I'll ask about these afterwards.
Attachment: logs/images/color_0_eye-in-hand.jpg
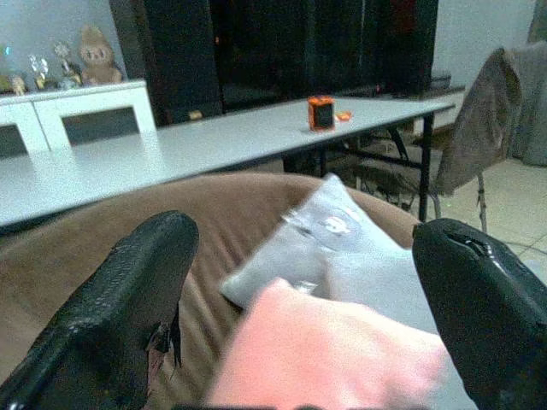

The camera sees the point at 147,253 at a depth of 72 millimetres.
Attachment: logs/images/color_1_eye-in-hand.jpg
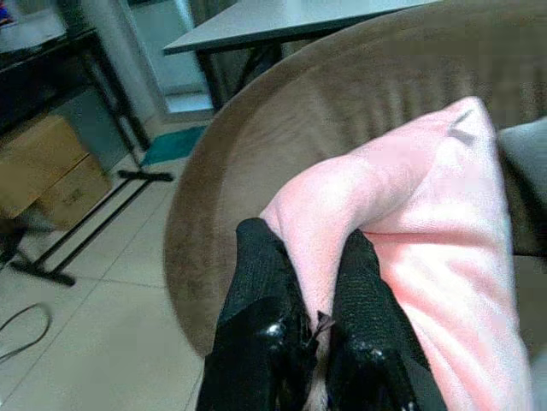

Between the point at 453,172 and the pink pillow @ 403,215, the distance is 36 millimetres.
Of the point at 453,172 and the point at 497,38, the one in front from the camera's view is the point at 453,172.
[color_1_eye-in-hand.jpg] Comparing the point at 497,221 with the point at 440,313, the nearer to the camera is the point at 440,313.
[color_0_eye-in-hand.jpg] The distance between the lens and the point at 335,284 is 444 millimetres.
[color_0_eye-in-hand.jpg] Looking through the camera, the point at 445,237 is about 84 millimetres away.
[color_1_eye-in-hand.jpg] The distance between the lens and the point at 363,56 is 523 millimetres.
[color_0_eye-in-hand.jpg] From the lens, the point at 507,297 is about 67 millimetres away.
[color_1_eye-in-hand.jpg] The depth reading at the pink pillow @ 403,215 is 117 millimetres.
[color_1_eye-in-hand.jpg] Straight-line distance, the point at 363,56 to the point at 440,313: 492 millimetres.
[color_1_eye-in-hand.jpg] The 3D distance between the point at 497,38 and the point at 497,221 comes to 484 millimetres.
